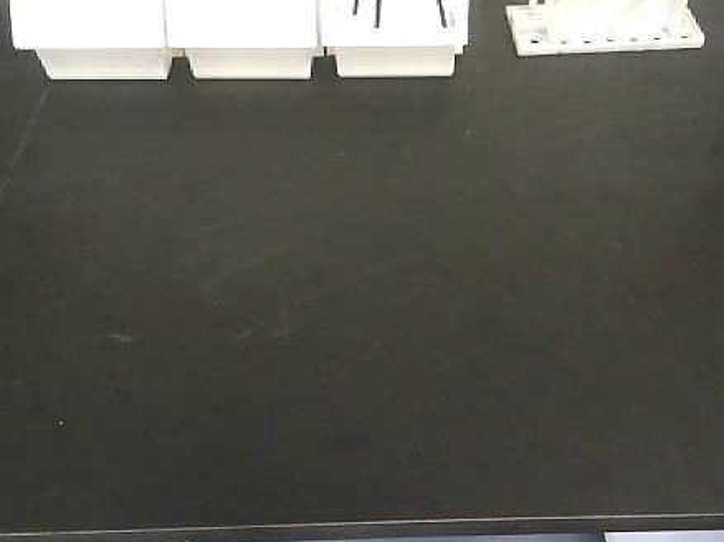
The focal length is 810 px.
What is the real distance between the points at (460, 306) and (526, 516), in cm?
20.2
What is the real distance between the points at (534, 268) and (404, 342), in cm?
14.3
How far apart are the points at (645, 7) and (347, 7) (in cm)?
35.5
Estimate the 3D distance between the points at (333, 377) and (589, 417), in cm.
20.1
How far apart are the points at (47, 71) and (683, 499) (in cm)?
79.2
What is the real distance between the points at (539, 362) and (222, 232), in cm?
31.9
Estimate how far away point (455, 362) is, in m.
0.658
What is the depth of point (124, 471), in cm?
59.5
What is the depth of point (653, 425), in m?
0.613
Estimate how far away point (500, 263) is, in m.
0.727
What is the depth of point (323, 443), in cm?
60.6
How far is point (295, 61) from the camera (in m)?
0.885
